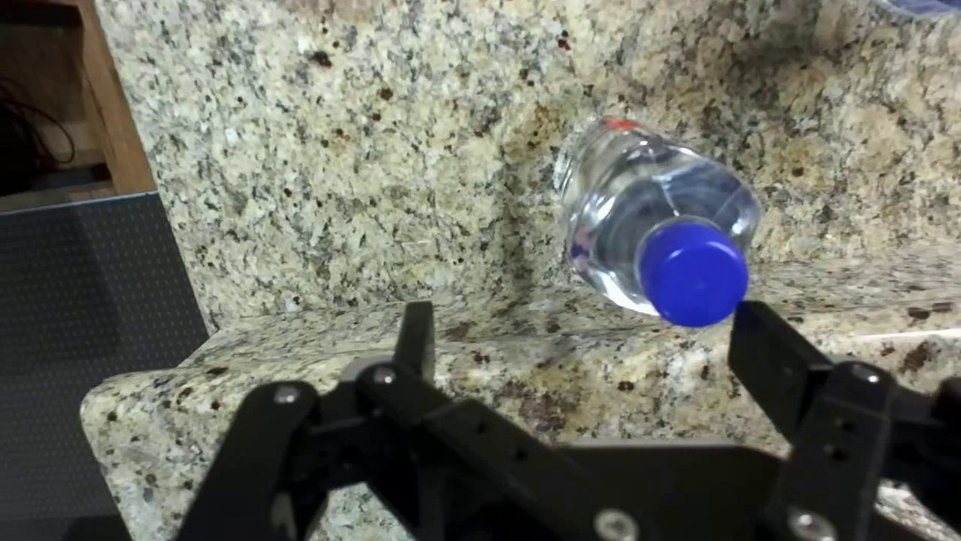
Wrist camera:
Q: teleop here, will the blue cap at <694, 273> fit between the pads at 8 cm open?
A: Yes
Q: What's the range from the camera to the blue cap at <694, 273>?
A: About 0.162 m.
